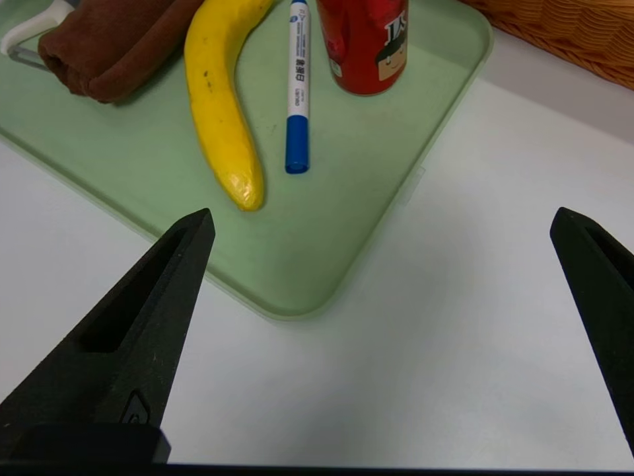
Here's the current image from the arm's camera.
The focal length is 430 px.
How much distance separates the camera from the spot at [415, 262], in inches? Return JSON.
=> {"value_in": 11}
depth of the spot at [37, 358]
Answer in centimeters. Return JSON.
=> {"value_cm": 29}
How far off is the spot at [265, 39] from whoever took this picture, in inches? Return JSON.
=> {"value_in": 14}
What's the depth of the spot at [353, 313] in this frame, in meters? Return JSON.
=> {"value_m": 0.27}
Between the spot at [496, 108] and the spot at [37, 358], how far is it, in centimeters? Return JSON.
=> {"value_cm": 35}
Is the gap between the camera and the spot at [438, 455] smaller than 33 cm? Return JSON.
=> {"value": true}
